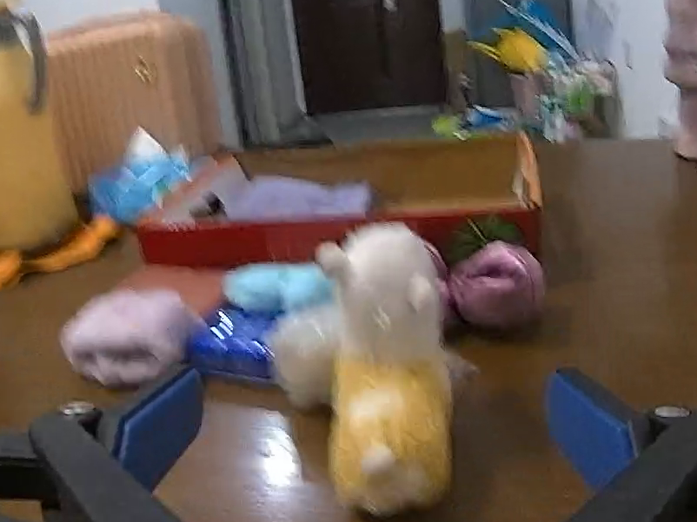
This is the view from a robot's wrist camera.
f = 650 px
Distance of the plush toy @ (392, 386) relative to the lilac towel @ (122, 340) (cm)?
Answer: 20.4
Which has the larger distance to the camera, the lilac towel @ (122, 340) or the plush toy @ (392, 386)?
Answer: lilac towel
